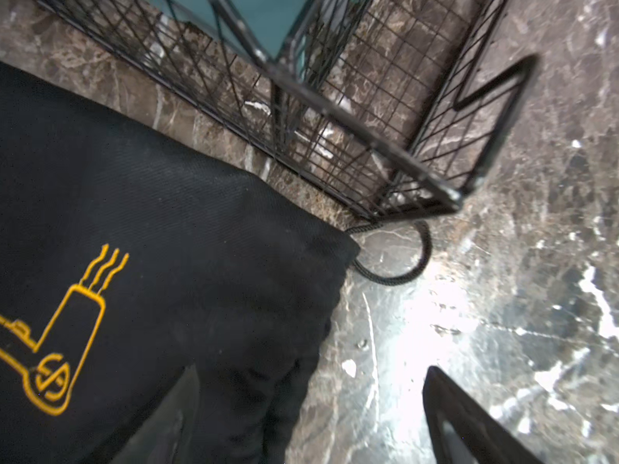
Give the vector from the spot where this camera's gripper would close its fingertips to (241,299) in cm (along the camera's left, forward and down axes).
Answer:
(2.7, 1.0, -2.5)

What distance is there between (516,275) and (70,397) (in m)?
0.227

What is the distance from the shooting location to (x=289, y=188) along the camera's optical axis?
0.438ft

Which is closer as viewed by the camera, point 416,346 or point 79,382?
point 79,382

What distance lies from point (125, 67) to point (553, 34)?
0.244 meters

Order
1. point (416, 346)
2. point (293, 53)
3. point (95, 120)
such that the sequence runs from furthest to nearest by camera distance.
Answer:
1. point (416, 346)
2. point (95, 120)
3. point (293, 53)

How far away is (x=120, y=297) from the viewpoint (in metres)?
0.112

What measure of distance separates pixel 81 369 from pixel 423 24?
0.235m

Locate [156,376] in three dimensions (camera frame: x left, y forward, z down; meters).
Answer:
(0.065, 0.110, 0.057)

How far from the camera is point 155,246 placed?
4.39 inches

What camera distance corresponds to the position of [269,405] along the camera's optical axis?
11.4 centimetres

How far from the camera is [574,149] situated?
15.7 cm

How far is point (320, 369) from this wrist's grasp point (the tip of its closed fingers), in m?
0.040

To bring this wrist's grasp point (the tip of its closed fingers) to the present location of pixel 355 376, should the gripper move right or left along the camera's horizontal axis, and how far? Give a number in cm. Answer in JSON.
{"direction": "right", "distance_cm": 2.4}

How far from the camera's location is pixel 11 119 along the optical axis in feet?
0.343

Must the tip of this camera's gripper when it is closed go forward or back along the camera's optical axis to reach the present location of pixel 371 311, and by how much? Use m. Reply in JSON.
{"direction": "forward", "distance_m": 0.041}

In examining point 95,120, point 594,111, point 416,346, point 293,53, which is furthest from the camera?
point 594,111

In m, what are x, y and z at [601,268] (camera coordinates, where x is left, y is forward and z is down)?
(-0.173, 0.155, 0.020)

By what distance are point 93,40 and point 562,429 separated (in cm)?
31.3

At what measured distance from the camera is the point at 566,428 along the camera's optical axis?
147 mm

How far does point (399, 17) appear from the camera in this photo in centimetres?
14.6

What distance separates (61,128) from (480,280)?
21.2 centimetres

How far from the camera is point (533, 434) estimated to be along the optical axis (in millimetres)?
144

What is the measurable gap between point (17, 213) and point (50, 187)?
0.016 metres

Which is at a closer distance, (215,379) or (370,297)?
(215,379)

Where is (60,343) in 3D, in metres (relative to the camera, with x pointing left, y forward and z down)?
(0.108, 0.112, 0.045)

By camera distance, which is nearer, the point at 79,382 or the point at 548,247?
the point at 79,382
